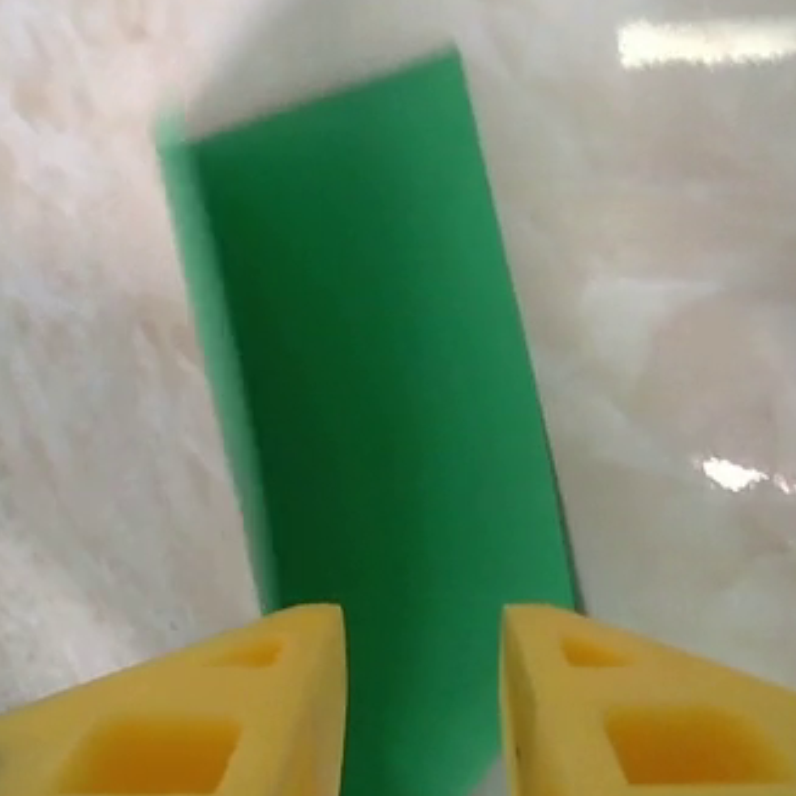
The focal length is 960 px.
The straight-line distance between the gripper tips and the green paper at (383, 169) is 83 mm.
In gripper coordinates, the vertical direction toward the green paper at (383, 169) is up.
